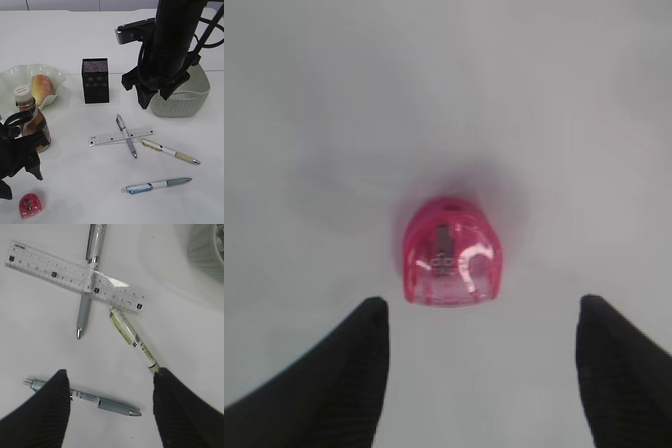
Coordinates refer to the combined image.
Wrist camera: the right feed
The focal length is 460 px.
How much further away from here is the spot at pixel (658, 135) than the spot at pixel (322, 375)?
9.1 cm
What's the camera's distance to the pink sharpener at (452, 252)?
16.4 cm
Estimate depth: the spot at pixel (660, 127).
17.4 cm
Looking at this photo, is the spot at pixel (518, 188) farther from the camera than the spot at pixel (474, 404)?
No
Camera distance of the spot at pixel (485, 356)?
20.2 cm
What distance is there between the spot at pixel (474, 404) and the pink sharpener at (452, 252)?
8.5 cm
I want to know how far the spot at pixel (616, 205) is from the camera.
18.4 cm
